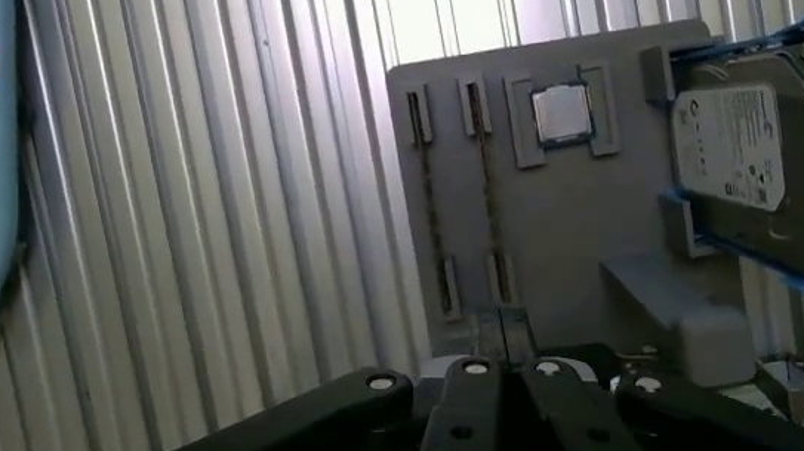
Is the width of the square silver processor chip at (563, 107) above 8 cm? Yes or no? No.
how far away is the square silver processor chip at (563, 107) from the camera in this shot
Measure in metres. 0.356 m.
